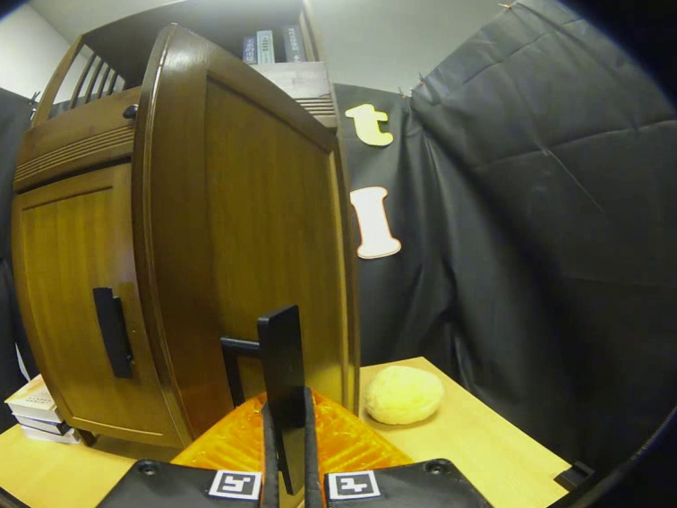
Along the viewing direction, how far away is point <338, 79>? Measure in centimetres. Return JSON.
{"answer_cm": 129.8}
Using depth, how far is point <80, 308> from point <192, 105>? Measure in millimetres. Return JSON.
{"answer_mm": 373}
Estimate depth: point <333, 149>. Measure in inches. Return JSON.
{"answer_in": 14.1}
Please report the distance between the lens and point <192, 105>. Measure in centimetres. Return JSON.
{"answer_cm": 13.4}
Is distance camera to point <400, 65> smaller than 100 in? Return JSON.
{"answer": true}
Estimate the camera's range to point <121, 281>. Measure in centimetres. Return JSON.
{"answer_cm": 30.0}
